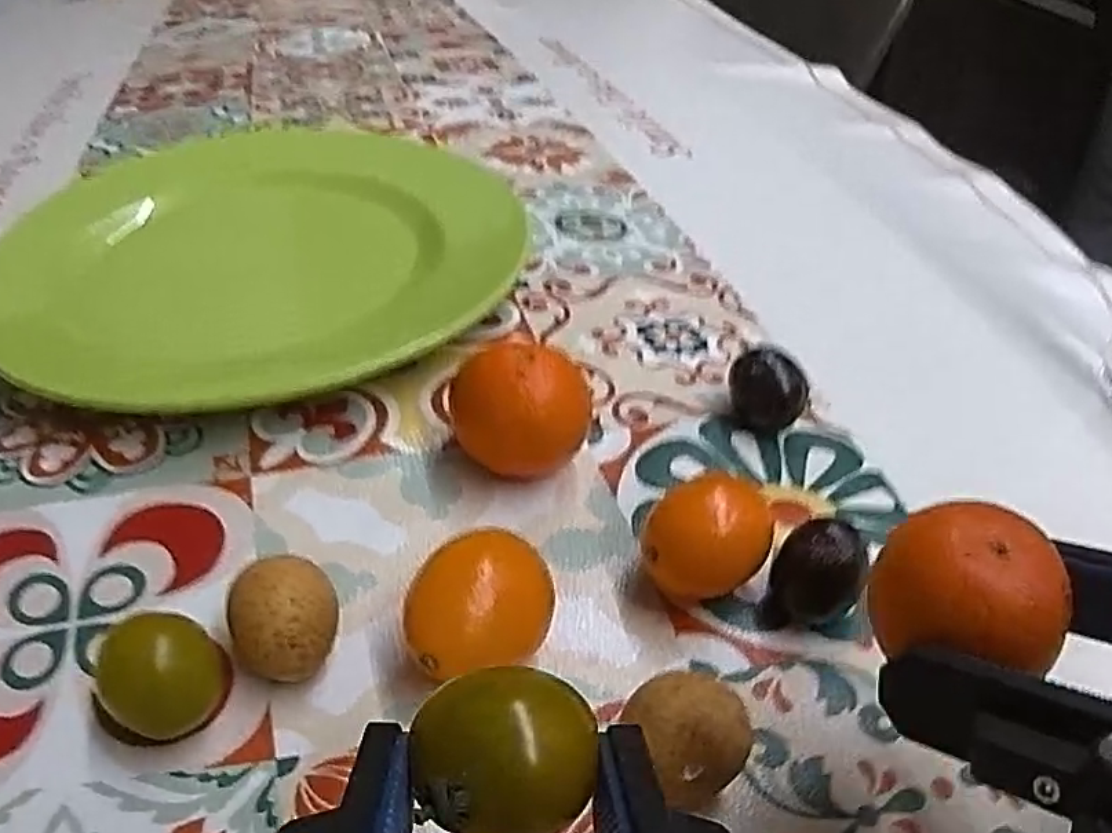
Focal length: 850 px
farther from camera (the plate vs the green fruit located at (507, 738)) = plate
estimated depth of the yellow-green fruit located at (285, 614) (cm) = 17.7
width of the yellow-green fruit located at (285, 614) (cm) = 2.5
